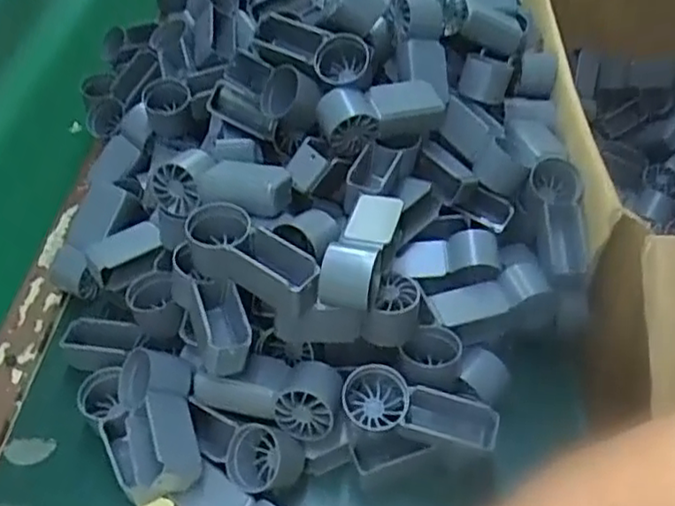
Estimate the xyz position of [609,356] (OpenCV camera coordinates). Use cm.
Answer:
(22.4, 8.6, 56.5)

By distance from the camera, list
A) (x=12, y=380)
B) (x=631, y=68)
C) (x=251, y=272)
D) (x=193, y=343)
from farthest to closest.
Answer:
(x=631, y=68)
(x=12, y=380)
(x=193, y=343)
(x=251, y=272)

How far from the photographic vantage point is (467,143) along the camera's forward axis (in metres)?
0.548

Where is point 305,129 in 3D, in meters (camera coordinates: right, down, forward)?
(-0.025, -0.098, 0.544)

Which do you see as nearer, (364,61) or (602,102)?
(364,61)

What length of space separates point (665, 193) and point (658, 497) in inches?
19.21

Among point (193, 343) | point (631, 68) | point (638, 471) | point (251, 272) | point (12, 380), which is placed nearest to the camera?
point (638, 471)

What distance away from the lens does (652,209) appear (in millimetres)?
714

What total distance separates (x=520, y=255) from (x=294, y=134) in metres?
0.210

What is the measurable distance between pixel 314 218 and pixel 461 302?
4.64 inches

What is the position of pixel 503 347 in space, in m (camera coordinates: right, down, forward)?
(0.121, 0.069, 0.499)

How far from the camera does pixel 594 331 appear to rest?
53.9cm

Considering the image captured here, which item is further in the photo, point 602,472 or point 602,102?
point 602,102

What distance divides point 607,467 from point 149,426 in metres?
0.257

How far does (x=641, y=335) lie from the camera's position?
55.6 centimetres

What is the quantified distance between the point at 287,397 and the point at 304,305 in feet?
0.191

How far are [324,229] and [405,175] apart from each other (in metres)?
0.100

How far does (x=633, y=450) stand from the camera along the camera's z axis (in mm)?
346

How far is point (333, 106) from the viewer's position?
0.511 meters

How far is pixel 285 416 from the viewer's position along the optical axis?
1.390 ft

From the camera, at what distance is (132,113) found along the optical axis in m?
0.630

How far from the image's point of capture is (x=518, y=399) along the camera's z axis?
1.812 feet

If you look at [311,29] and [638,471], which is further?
[311,29]
